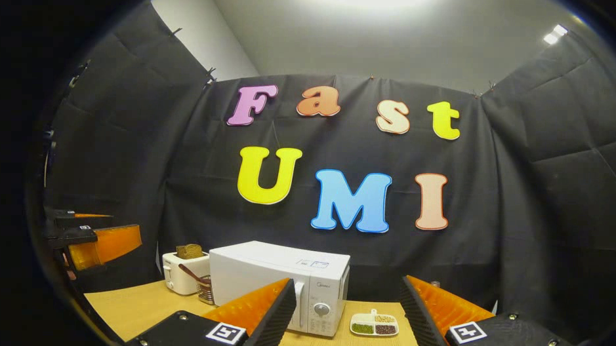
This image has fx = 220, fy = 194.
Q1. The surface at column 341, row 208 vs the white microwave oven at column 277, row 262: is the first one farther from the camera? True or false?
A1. True

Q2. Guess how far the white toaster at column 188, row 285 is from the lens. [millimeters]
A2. 549 mm

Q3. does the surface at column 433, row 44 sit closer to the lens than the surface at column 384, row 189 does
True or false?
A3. False

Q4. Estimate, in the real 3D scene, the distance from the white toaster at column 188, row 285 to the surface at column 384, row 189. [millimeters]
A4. 919 mm

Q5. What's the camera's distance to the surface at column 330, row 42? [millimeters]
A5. 2091 mm

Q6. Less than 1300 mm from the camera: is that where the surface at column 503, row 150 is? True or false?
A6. True

